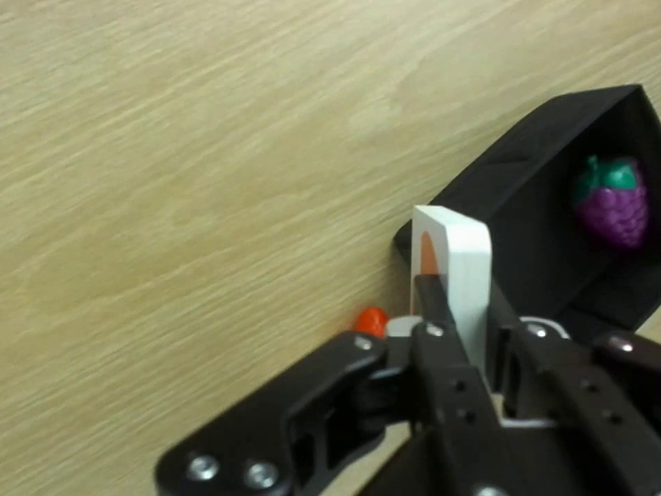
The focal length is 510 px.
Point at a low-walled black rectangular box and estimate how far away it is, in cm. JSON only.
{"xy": [584, 283], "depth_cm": 39.3}
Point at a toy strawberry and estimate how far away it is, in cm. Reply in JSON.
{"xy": [608, 187], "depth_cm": 32.6}
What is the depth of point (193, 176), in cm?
27.4
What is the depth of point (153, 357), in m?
0.283
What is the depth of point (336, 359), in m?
0.113
